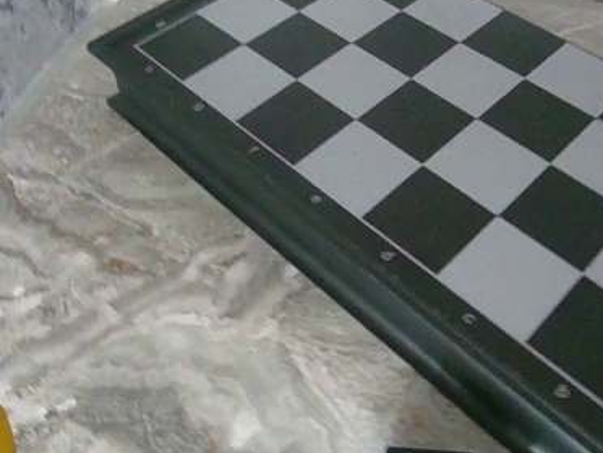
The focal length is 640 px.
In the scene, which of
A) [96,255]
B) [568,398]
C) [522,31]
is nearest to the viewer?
[568,398]

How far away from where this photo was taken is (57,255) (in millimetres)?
304

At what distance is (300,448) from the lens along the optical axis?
0.25m

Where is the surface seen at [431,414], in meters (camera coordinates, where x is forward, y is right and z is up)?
(0.253, 0.052, -0.074)

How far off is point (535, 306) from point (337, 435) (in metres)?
0.09

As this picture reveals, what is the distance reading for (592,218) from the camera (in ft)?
0.84

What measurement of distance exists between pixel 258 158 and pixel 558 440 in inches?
6.41

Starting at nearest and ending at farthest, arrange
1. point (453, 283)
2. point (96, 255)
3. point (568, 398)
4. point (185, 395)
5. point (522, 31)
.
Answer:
point (568, 398), point (453, 283), point (185, 395), point (96, 255), point (522, 31)

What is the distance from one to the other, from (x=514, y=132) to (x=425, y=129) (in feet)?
0.13

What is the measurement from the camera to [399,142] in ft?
0.93

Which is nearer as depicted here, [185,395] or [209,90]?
[185,395]

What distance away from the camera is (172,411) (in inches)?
10.15

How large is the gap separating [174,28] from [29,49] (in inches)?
6.32

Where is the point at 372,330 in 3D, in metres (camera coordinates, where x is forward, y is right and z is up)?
(0.272, 0.030, -0.044)

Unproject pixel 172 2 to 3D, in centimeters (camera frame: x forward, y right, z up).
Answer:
(34.9, -7.1, 12.4)

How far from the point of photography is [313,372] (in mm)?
265

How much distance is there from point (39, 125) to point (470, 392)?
267 millimetres

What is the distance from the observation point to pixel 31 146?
13.64 inches

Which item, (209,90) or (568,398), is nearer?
(568,398)

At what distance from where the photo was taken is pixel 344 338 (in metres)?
0.27

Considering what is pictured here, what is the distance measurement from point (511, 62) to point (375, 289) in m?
0.14

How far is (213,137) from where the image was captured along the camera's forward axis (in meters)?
0.29

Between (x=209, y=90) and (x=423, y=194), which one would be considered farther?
(x=209, y=90)
